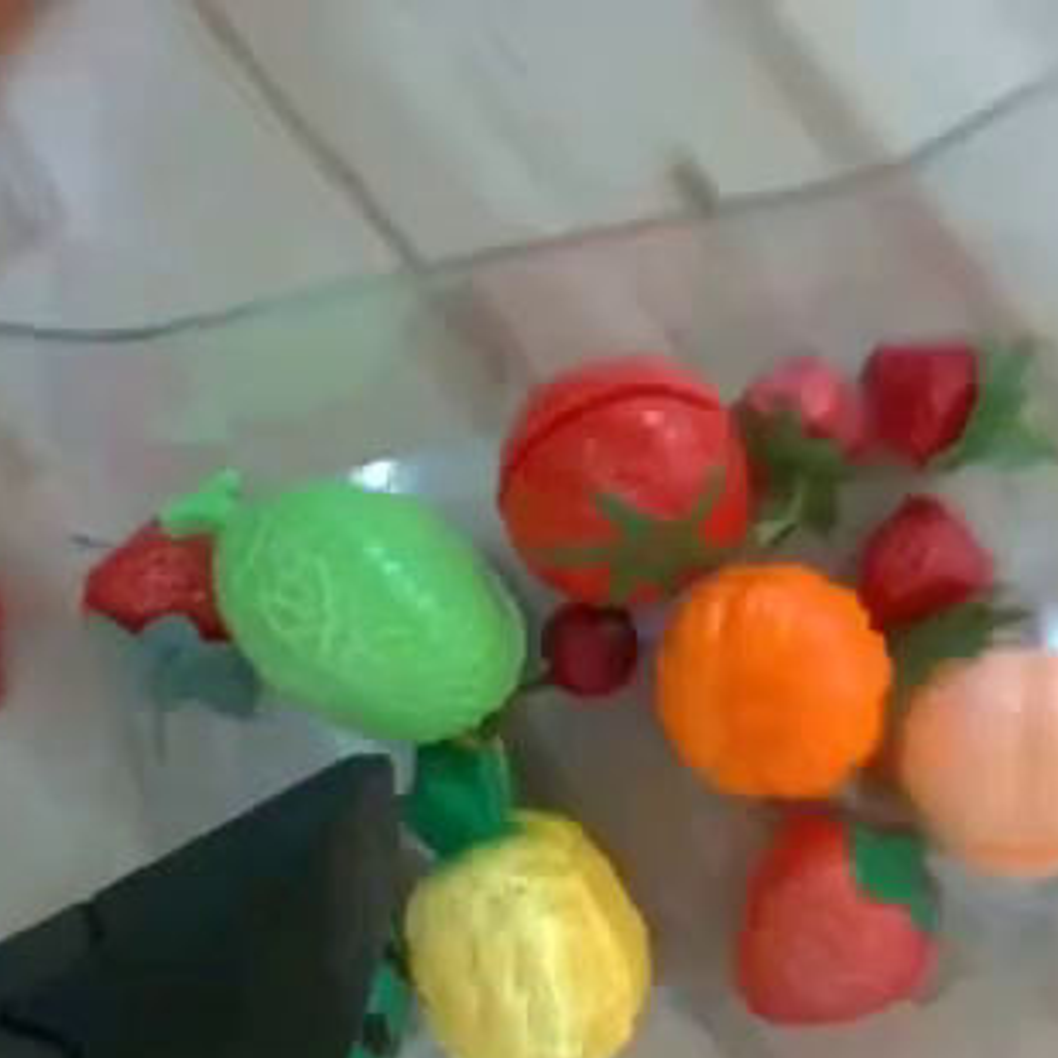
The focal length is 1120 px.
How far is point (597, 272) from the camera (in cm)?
28.5
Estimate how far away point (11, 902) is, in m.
0.261
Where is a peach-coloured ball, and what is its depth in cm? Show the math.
Position in the image: (1018, 754)
Edges: (976, 869), (1052, 657)
Size in pixels = √((1052 − 976)² + (869 − 657)²) = 225 px
Physical size ≈ 4.9 cm
Depth = focal length × physical size ÷ size in pixels = 1120 × 4.9 ÷ 225 = 24.4 cm
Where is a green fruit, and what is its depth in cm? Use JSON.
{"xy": [368, 607], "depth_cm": 23.2}
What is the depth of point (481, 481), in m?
0.278
